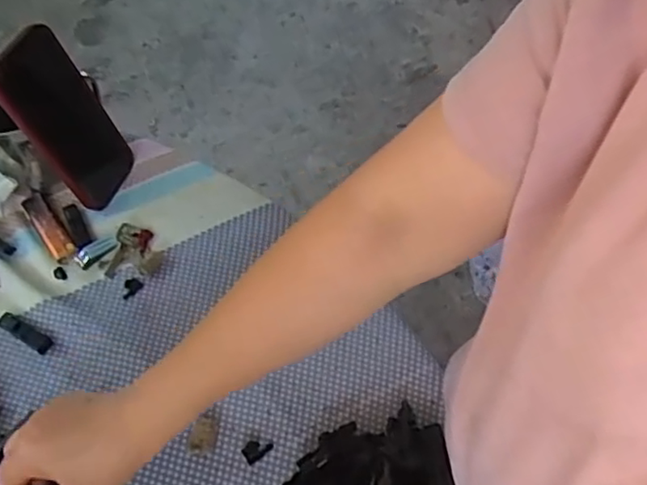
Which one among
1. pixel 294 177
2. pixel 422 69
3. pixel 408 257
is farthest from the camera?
pixel 422 69

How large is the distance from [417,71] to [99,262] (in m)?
1.566

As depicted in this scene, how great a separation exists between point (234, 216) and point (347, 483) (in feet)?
0.878

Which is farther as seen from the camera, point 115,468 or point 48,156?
point 48,156

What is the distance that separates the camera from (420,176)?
1.066 feet

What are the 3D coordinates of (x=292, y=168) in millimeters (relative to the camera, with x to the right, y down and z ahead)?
(-87, -207, 1727)

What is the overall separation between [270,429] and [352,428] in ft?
0.207

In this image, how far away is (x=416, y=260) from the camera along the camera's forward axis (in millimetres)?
356

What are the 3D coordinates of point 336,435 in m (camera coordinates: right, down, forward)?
(0.010, 0.145, 0.465)

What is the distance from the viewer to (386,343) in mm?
522

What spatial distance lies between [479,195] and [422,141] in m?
0.044

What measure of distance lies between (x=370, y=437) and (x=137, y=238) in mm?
278

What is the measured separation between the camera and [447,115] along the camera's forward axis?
0.311m

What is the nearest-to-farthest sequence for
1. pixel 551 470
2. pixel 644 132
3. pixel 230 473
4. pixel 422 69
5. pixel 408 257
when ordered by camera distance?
pixel 644 132, pixel 551 470, pixel 408 257, pixel 230 473, pixel 422 69

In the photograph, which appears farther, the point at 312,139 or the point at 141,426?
the point at 312,139

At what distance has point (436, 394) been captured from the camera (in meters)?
0.502

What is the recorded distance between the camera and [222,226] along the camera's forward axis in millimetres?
587

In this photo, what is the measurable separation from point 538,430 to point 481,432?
0.078 meters

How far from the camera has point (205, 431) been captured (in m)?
0.466

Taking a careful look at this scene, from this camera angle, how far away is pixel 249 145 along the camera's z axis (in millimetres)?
1758

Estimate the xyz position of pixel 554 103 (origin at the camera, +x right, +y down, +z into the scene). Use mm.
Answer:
(89, -54, 240)

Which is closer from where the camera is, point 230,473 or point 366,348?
point 230,473

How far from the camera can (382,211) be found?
0.340m
